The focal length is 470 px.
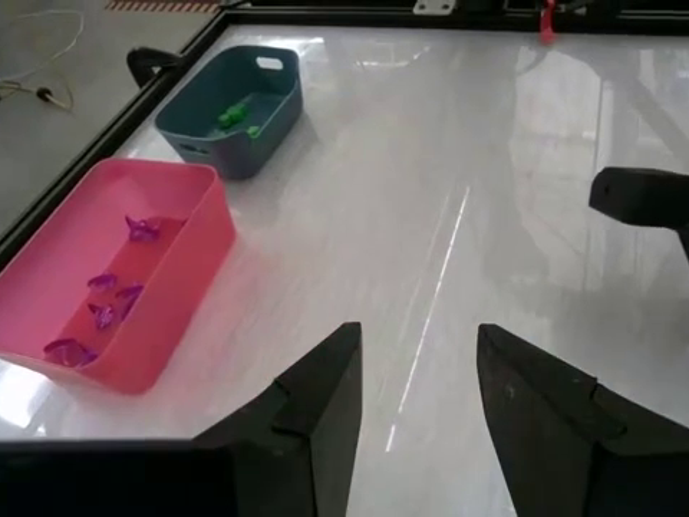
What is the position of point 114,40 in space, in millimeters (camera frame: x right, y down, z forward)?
(-1299, -1232, 2725)

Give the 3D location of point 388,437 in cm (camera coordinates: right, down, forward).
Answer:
(2.8, 11.4, 29.5)

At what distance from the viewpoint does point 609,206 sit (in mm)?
252

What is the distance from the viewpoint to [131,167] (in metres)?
0.422

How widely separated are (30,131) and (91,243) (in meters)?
2.332

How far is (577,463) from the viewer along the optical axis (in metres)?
0.060

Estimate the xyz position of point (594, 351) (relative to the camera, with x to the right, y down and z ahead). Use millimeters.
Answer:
(169, 62, 300)

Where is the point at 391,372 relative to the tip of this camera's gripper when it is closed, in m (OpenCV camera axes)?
(0.014, 0.059, 0.212)

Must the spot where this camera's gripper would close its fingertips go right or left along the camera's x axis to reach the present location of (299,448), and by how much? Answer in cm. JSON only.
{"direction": "left", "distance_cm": 2.4}

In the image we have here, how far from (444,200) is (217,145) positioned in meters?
0.210

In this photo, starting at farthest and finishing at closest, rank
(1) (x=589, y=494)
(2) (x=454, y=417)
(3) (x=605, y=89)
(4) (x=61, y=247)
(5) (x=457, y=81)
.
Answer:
(5) (x=457, y=81)
(3) (x=605, y=89)
(4) (x=61, y=247)
(2) (x=454, y=417)
(1) (x=589, y=494)

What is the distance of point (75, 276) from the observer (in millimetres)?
406

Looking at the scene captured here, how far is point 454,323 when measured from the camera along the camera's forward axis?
333mm

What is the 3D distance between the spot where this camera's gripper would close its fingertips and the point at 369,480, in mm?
208

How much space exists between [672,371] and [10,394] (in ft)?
1.564

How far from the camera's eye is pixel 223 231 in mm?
403

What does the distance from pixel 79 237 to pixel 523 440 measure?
0.420 metres

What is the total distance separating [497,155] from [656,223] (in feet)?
0.675

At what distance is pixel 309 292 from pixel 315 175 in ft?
0.448

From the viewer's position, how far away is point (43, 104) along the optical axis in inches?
95.71

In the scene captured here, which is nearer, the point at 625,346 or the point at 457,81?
the point at 625,346

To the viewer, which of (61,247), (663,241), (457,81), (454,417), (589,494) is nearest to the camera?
(589,494)

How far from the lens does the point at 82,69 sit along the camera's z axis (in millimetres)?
2574

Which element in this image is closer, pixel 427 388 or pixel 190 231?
pixel 427 388

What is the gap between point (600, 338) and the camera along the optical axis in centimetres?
30.4

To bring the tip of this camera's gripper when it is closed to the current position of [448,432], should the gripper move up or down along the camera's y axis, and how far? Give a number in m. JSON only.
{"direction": "down", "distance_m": 0.090}
